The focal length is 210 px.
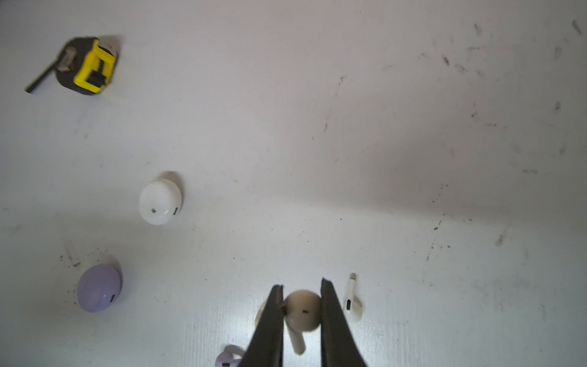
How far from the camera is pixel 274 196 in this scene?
219 mm

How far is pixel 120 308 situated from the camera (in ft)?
0.815

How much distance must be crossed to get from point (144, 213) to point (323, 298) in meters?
0.241

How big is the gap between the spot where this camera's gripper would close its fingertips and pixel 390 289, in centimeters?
12.4

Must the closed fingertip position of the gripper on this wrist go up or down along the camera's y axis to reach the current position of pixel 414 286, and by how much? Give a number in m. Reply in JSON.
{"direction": "down", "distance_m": 0.035}

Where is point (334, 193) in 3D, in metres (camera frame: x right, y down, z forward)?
(0.037, 0.013, 0.204)

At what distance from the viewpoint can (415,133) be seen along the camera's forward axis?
0.194m

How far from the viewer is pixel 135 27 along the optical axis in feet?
1.035

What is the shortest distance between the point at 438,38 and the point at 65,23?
0.583 meters

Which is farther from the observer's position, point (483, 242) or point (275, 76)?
point (275, 76)

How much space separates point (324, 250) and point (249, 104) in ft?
0.574

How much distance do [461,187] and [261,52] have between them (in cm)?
25.1

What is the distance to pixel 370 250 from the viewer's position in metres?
0.189

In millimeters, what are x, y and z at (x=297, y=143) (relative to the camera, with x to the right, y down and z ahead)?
(-1, -36, 222)

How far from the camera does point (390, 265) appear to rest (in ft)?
0.602

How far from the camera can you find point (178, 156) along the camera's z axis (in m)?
0.258

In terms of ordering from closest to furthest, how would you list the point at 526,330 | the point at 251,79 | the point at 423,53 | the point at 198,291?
the point at 526,330, the point at 423,53, the point at 198,291, the point at 251,79

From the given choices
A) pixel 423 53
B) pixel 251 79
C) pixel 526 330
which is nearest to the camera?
pixel 526 330

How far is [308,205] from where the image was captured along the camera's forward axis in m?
0.209

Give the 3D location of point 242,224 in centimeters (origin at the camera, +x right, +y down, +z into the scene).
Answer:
(-6.0, 4.6, 22.4)

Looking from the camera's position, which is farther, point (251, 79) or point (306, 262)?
point (251, 79)

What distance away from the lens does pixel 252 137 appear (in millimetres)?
236

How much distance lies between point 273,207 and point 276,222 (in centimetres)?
1.5

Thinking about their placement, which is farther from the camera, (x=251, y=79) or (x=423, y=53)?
(x=251, y=79)

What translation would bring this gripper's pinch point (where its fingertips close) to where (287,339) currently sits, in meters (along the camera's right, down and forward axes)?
(-0.011, 0.091, 0.099)

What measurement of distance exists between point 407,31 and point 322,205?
7.33 inches

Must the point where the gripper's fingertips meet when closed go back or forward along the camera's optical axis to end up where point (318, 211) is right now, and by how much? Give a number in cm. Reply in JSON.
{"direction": "forward", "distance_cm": 11.0}
